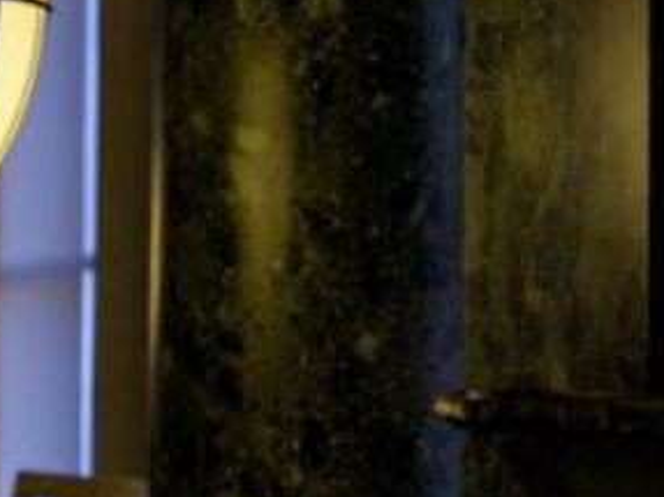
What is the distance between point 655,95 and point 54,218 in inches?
111

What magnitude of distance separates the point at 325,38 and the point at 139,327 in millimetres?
1695

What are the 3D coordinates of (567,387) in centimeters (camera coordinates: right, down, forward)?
(18, 11, 297)

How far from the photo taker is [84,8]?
550 centimetres

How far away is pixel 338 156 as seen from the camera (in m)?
3.65

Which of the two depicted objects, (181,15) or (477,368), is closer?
(477,368)

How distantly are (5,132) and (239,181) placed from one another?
67 centimetres

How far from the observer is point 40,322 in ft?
18.6

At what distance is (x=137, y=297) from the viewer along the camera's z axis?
5.32m

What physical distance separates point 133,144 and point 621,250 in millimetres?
2460

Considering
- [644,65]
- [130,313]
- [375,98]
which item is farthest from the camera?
[130,313]

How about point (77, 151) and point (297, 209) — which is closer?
point (297, 209)

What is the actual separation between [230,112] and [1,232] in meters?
2.13

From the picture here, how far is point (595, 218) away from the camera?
2.96m

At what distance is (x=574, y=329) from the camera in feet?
9.82

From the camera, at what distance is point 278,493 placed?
12.1ft

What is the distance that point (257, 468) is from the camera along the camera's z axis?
3694 mm

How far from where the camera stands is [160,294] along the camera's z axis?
3.87 metres

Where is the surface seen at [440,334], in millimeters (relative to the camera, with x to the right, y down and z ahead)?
(102, 80, 3645)

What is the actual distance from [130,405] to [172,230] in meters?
1.54

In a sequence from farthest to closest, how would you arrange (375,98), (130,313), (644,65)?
1. (130,313)
2. (375,98)
3. (644,65)

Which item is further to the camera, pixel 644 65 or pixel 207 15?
pixel 207 15

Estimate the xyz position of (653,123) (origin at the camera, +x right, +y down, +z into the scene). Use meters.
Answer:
(0.24, -0.09, 2.88)
